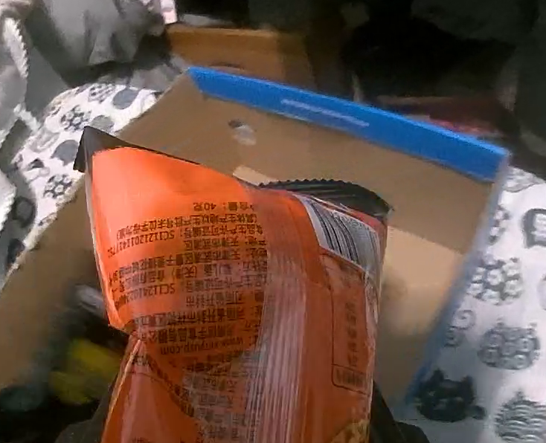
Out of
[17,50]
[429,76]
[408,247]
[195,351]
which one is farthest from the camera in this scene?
[429,76]

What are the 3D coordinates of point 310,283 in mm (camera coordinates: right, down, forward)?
(8, 13, 98)

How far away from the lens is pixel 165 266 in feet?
0.294

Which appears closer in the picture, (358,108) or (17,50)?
(358,108)

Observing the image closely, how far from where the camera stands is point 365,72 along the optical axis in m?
0.823

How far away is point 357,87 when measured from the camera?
86.7 centimetres

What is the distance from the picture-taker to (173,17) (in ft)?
2.911

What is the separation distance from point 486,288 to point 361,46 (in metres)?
0.638

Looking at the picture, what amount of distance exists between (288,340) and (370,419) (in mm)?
27

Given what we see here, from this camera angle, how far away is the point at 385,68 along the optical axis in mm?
791

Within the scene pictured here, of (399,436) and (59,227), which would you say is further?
(59,227)

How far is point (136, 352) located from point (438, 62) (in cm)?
79.4

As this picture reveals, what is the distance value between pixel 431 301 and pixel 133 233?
0.809 feet

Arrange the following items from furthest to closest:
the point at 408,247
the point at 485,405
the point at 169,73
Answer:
the point at 169,73 → the point at 408,247 → the point at 485,405

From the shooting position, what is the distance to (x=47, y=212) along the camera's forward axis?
0.459m

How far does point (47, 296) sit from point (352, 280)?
24.6 cm

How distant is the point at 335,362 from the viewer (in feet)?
0.305

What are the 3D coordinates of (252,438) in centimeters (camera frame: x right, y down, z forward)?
(-0.4, 4.1, 8.1)

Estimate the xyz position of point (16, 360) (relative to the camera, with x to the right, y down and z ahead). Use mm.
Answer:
(-175, 92, 268)

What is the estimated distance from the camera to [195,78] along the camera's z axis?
324 mm

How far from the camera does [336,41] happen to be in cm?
79.8

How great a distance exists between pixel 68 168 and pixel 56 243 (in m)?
0.236

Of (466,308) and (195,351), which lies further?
(466,308)
